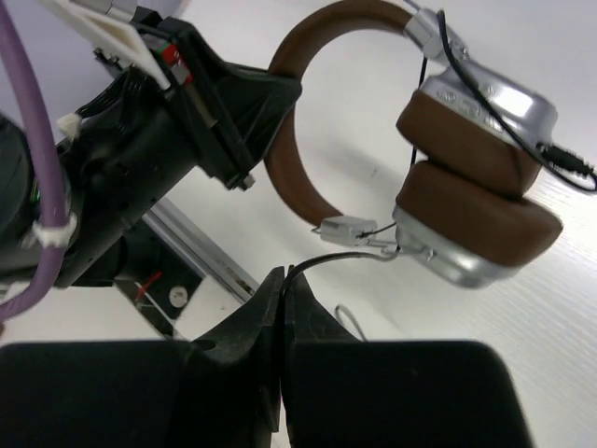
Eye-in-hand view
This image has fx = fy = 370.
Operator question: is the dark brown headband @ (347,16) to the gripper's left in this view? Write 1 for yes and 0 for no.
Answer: 0
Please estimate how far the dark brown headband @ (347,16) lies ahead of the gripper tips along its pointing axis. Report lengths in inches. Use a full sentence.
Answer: Counting only the direction the gripper points, the dark brown headband @ (347,16) is ahead of the jaw tips by 5.9 in.
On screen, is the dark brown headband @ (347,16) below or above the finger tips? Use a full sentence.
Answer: In the camera image, the dark brown headband @ (347,16) is above the finger tips.
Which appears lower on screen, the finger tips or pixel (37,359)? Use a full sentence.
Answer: In the 2D image, pixel (37,359) appears lower than the finger tips.
